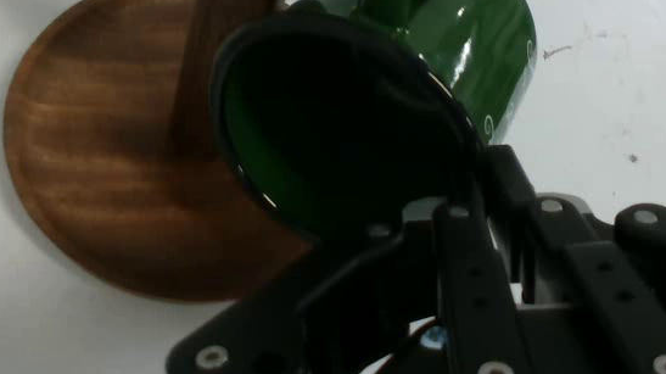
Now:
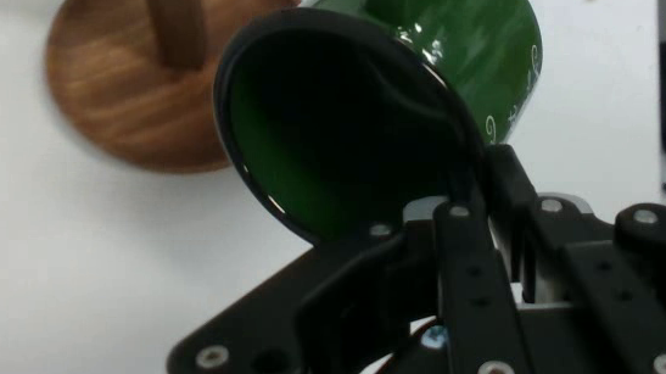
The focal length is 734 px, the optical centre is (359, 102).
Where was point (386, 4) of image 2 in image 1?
moved
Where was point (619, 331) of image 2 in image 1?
on the gripper
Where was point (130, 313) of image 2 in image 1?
out of view
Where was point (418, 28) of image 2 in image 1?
moved
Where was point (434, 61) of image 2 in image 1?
moved
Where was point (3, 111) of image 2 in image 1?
out of view
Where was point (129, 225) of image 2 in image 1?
[69, 338]
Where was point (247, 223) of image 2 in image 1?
out of view
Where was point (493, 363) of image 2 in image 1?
on the gripper
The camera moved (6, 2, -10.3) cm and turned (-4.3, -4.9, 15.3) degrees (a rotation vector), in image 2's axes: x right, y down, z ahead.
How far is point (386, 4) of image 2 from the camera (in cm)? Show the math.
Match in image 1: it moved, so can't triangulate
Estimated depth ≈ 18.3 cm
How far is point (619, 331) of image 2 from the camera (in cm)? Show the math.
Match in image 1: it moves with the camera, so can't triangulate
Estimated depth ≈ 10.1 cm
